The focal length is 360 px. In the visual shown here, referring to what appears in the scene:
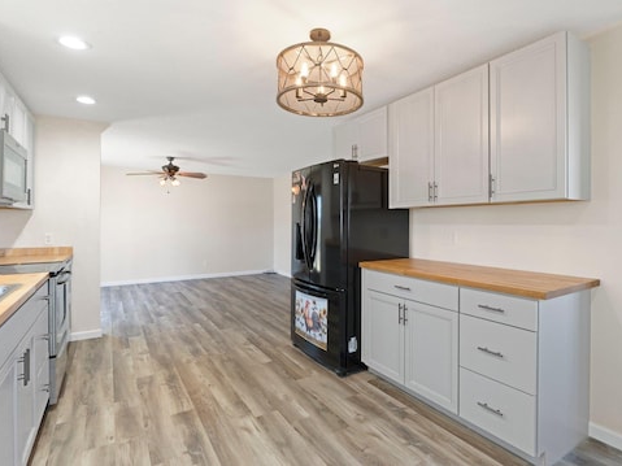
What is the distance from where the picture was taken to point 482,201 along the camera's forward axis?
231 centimetres

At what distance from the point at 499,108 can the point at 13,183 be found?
337cm

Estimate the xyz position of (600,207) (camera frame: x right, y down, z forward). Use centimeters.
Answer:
(170, -15, 196)

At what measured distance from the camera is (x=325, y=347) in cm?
316

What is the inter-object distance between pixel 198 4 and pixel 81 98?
2092mm

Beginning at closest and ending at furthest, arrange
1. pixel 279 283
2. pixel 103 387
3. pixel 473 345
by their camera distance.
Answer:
pixel 473 345
pixel 103 387
pixel 279 283

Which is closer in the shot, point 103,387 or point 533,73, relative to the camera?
point 533,73

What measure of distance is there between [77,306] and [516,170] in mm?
4435

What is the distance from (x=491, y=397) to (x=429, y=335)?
0.53 metres

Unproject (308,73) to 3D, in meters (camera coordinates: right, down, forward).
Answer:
(0.00, -0.80, 1.81)

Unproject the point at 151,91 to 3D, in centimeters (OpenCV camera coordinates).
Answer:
(-132, -119, 320)

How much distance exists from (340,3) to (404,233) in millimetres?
2021

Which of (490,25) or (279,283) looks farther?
(279,283)

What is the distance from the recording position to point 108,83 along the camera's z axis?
3060 millimetres

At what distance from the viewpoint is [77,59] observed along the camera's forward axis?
8.63 feet

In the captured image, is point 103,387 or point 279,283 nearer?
point 103,387

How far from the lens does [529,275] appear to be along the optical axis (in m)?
2.17

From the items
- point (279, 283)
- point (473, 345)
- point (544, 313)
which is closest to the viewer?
point (544, 313)

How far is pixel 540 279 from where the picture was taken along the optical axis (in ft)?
6.61

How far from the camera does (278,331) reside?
4.29 m

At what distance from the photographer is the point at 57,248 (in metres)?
4.09

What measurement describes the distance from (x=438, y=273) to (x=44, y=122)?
422 cm

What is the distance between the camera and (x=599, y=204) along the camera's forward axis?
1.96m
